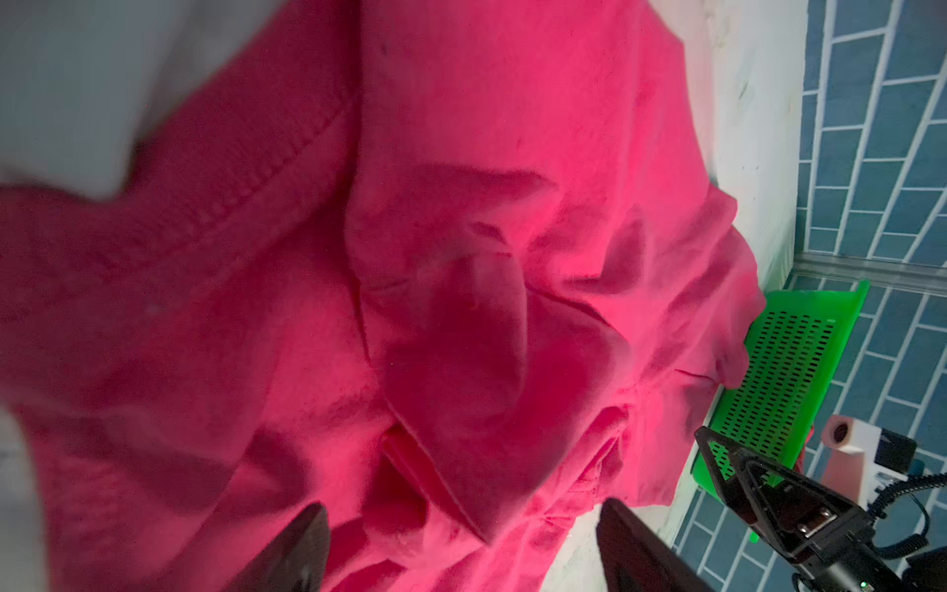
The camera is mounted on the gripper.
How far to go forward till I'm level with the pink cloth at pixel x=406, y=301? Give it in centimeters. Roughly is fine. Around 2cm forward.
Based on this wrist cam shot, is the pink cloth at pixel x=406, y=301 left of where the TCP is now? Yes
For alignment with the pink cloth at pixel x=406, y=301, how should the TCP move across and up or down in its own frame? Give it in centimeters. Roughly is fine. Move the gripper 1cm left and 5cm up.
